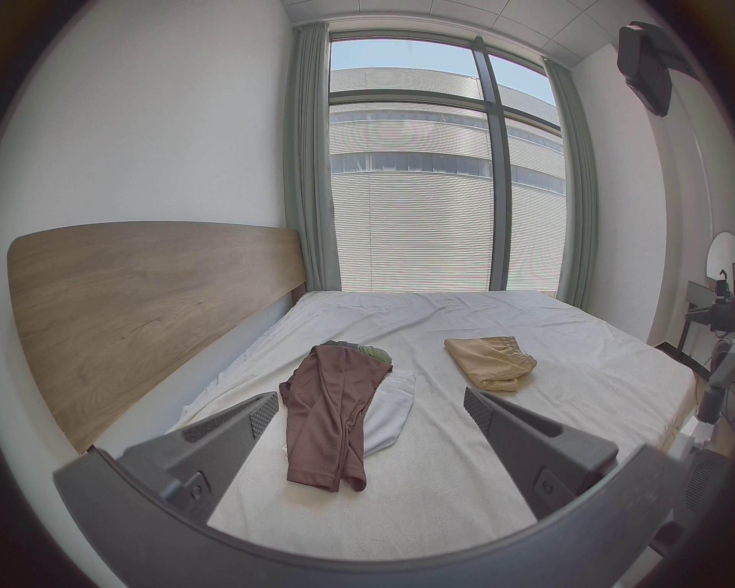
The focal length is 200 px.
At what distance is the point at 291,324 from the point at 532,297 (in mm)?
1663

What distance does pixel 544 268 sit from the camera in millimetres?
1449

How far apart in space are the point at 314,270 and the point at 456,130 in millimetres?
1674

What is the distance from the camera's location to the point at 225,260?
63.4 centimetres

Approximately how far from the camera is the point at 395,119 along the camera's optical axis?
127.9 cm

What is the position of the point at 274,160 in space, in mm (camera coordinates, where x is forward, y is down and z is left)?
(1084, -882, 610)

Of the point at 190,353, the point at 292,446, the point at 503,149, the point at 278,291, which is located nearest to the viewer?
the point at 292,446

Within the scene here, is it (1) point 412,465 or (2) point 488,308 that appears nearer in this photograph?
(1) point 412,465

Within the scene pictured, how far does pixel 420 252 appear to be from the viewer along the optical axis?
153.7 centimetres

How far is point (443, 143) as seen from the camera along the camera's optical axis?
1.324 meters

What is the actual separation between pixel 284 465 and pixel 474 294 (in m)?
1.497

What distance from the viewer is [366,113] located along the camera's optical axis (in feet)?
4.171

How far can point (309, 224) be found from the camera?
1.335m

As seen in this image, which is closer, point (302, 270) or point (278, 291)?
point (278, 291)

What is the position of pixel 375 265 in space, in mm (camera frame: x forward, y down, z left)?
(1557, -233, -68)

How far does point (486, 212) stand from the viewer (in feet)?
4.798

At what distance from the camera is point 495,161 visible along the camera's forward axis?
1.309 meters

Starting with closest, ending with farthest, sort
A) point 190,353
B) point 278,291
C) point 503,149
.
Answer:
1. point 190,353
2. point 278,291
3. point 503,149

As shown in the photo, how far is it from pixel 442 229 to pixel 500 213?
53.3 cm

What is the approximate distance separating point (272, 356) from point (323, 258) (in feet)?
2.995

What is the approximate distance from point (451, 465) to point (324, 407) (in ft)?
0.942

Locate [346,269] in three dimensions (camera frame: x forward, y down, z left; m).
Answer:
(1.562, -0.198, 0.162)

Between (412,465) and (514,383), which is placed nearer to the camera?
(412,465)
